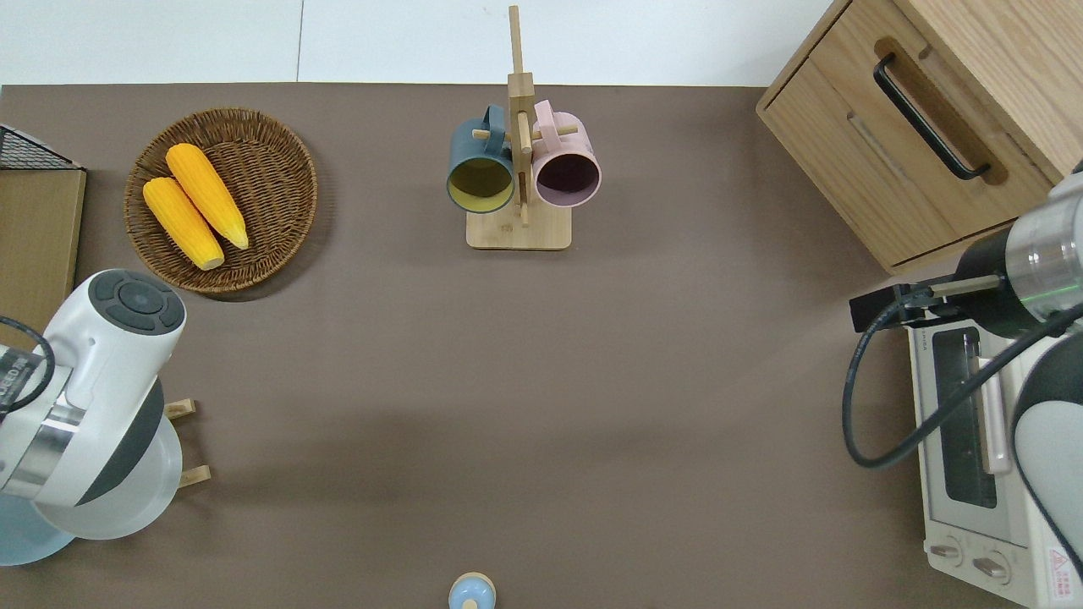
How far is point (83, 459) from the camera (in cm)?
41.5
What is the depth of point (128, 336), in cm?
44.1
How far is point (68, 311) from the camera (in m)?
0.444
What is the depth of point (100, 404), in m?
0.427
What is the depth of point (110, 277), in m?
0.455
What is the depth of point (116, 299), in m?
0.447
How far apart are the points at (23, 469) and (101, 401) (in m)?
0.060
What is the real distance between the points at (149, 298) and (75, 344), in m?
0.058
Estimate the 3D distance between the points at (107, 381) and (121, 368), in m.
0.013
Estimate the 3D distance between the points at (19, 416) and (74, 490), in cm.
6.4
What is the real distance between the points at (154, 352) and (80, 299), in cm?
6.2
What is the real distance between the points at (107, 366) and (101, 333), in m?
0.025
